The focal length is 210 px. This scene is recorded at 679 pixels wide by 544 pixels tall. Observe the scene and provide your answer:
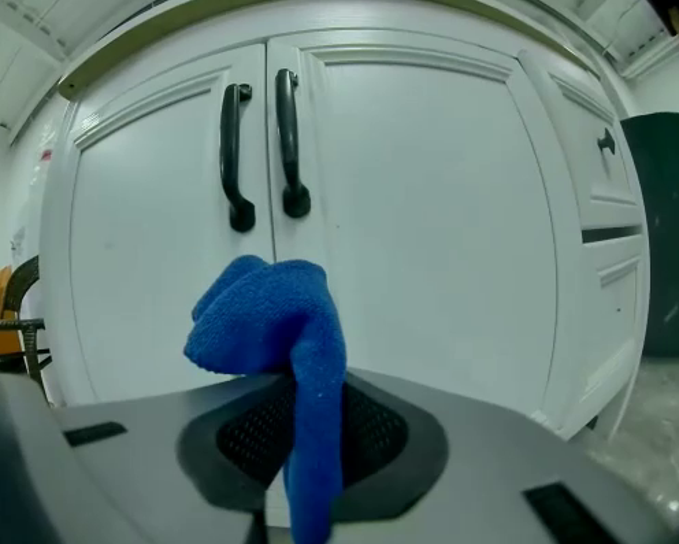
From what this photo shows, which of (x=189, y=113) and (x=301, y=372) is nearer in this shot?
(x=301, y=372)

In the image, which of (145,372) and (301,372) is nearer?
(301,372)

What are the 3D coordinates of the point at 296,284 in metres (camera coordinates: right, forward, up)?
(-0.020, 0.094, -0.006)

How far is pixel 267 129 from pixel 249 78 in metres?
0.063

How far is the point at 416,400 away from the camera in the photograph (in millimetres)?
68

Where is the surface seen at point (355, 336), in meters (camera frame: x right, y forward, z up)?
(0.011, 0.134, -0.042)

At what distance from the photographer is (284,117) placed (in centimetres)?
10.3

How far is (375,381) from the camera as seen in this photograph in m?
0.085

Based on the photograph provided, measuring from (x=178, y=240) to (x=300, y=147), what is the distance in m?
0.111

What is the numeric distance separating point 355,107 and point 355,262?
4.61 inches

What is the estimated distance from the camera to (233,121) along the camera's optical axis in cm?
10.1

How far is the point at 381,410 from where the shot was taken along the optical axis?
0.067m

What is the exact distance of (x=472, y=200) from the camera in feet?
0.451

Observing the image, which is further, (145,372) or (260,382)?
(145,372)

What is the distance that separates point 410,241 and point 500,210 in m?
0.085

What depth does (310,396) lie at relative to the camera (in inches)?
3.21

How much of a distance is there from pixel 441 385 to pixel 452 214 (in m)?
0.126

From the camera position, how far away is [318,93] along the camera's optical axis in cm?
12.7

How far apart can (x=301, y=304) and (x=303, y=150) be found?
10.4cm

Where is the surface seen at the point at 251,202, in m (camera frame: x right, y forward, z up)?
(-0.058, 0.123, 0.046)

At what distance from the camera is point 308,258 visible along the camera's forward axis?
12.8 cm
